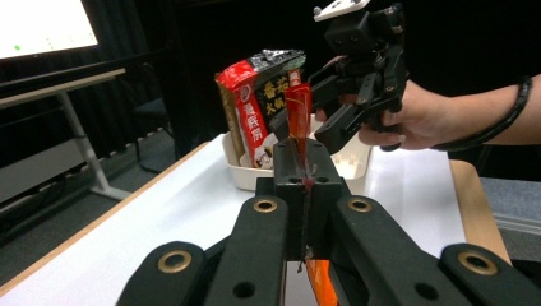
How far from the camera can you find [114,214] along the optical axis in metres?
0.455

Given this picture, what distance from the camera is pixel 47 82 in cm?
94.7

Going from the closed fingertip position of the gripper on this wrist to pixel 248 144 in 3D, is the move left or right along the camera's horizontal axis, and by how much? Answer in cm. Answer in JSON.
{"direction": "left", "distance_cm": 4.4}

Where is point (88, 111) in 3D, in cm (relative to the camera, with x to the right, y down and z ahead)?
(-134.9, -31.1, 203.9)

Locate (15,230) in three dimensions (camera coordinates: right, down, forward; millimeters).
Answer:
(-1407, 423, 1520)

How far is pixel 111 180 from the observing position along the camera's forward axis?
1931mm

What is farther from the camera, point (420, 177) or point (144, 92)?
point (144, 92)

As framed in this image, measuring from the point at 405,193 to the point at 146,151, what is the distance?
2.266 m

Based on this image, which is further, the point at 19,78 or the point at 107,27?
the point at 107,27

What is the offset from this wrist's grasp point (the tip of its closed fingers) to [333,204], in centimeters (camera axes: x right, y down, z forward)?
(0.9, 0.8, -3.2)

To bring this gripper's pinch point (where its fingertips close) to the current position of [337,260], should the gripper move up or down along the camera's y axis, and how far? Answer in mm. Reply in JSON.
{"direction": "down", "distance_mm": 23}

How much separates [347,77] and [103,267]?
14.70 inches

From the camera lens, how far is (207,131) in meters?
1.583

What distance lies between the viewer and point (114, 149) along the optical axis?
7.473ft

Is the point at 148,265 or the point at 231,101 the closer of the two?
the point at 148,265

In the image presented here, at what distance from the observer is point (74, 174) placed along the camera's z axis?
205.2 centimetres

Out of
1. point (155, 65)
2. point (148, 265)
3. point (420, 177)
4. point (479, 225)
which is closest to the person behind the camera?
point (148, 265)

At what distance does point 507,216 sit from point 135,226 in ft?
5.010

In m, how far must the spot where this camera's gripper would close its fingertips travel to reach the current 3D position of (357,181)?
0.285

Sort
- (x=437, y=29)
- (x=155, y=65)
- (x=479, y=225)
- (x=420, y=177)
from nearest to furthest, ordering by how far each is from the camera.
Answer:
(x=479, y=225) < (x=420, y=177) < (x=437, y=29) < (x=155, y=65)

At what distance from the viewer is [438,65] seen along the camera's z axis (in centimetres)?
87.3

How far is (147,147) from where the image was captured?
2382 millimetres

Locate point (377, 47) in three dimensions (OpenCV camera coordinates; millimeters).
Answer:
(98, -98, 255)

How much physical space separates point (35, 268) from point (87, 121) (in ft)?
6.522

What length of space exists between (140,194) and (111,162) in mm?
1980

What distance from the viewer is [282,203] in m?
0.073

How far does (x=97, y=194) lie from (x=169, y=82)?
90.8 cm
